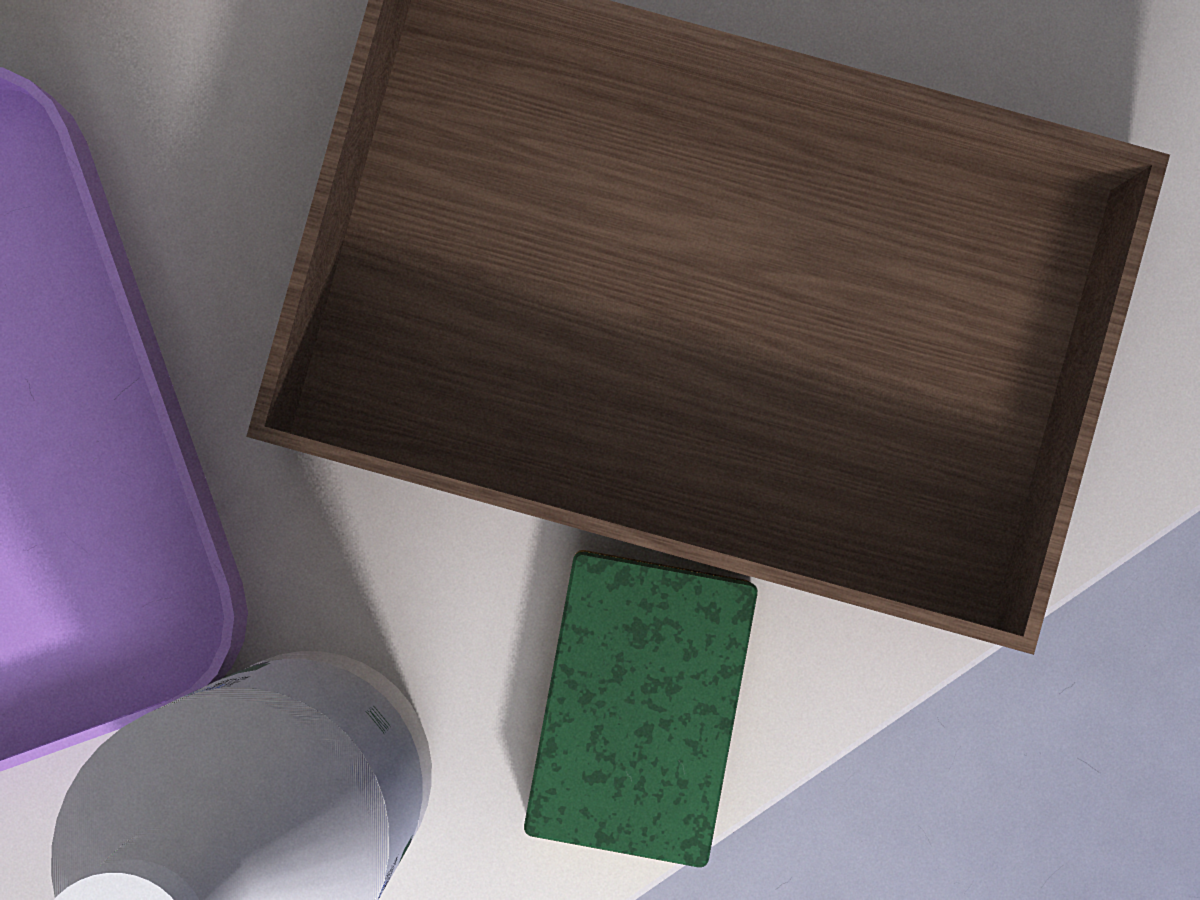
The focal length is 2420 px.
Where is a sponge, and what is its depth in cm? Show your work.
Pixel: (641, 708)
Opposite edges: (614, 851), (667, 565)
Apparent span = √((667 - 614)² + (851 - 565)²) = 291 px
Actual span ≈ 8.6 cm
Distance = focal length · actual span / apparent span = 2420 · 8.6 / 291 = 71.5 cm
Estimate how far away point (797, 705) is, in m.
0.753
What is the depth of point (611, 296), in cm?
75.3
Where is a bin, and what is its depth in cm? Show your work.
Pixel: (713, 302)
Opposite edges: (316, 188), (1101, 404)
Apparent span = √((1101 - 316)² + (404 - 188)²) = 814 px
Actual span ≈ 23.3 cm
Distance = focal length · actual span / apparent span = 2420 · 23.3 / 814 = 69.3 cm
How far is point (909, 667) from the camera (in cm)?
75.3
